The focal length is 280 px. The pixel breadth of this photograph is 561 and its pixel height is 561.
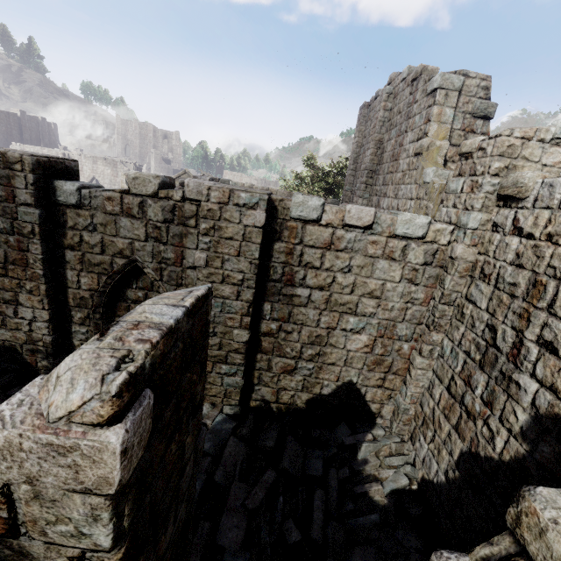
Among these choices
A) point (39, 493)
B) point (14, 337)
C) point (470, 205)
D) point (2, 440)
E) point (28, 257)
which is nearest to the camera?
point (2, 440)

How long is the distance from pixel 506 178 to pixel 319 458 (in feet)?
22.5

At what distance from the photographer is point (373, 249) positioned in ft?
20.0

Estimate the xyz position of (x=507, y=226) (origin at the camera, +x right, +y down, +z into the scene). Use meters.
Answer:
(4.06, -0.96, 5.00)

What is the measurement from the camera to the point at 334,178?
24.4m

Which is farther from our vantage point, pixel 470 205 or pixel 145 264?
pixel 145 264

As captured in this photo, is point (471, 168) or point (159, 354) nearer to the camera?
point (159, 354)

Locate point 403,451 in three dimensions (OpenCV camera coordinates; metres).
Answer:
(3.07, 4.28, 7.00)

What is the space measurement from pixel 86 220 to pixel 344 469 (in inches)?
313

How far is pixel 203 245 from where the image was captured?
5.83 metres

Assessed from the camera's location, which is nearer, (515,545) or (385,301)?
(515,545)

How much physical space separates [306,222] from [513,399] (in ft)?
15.2

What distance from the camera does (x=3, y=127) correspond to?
41.2 meters

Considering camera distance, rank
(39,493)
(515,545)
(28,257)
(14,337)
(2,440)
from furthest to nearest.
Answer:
(14,337) > (28,257) > (515,545) > (39,493) > (2,440)

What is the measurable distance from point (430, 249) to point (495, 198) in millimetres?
1425

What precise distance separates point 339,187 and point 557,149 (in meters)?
21.2

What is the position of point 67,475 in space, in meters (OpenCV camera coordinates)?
(-0.76, 0.70, 1.00)

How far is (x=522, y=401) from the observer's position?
13.7ft

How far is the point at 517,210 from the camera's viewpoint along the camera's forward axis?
4848 mm

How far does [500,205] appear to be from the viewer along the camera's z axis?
17.3 ft

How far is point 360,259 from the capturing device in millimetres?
6164

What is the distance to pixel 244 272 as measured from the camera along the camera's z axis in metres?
5.97

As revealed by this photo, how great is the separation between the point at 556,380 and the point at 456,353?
208cm
